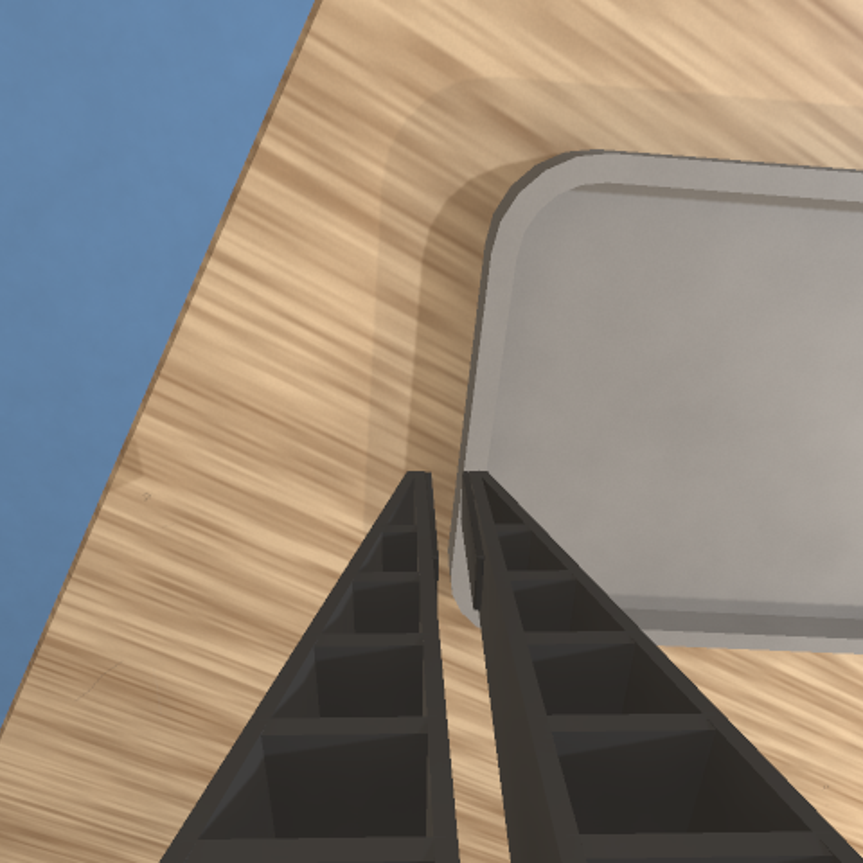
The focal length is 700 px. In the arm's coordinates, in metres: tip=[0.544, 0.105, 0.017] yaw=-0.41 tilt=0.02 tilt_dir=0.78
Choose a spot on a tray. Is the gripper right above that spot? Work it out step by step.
Tray: at (741, 396)
Spot straight below the gripper: (429, 373)
Gap right in the picture ≈ 0.097 m
Gap up in the picture ≈ -0.008 m
Picture right, in the arm's axes = (cos(yaw), sin(yaw)) = (cos(-0.41), sin(-0.41)) = (0.917, -0.399)
Picture up, in the arm's axes = (-sin(yaw), cos(yaw)) = (0.399, 0.917)
Move = gap right * picture right + gap up * picture up = 0.097 * (0.917, -0.399) + (-0.008) * (0.399, 0.917) = (0.086, -0.046) m
Target = tip + move = (0.544, 0.105) + (0.086, -0.046) = (0.630, 0.059) m
Length of the move = sqrt(0.086^2 + (-0.046)^2) = 0.098 m
Lined up (within 0.02 m)? 0.098 >= 0.02, so no
